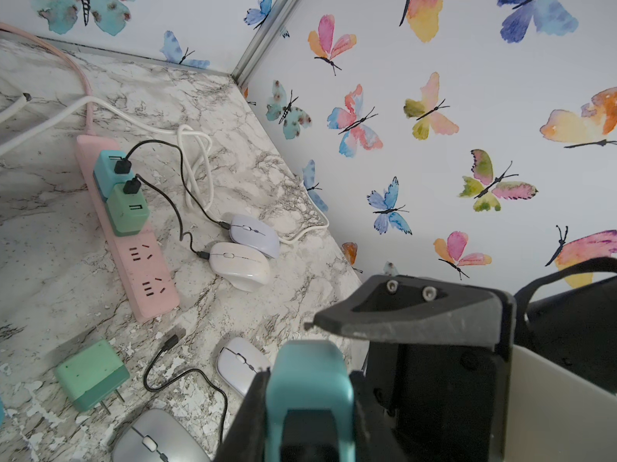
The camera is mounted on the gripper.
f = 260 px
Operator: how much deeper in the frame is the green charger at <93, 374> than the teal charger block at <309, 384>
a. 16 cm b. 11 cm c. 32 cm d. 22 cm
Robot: a. 16 cm
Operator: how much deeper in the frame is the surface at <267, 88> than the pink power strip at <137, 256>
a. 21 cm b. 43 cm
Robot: b. 43 cm
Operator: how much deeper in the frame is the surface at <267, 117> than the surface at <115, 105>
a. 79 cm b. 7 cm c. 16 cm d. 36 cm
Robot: d. 36 cm
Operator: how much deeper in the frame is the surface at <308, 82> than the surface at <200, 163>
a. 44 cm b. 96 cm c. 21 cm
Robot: c. 21 cm
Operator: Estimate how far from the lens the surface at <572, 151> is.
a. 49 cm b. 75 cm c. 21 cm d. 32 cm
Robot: a. 49 cm
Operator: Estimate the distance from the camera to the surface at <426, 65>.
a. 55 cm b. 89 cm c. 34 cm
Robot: a. 55 cm
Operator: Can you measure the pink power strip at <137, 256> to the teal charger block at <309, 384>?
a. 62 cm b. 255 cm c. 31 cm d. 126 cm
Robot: c. 31 cm
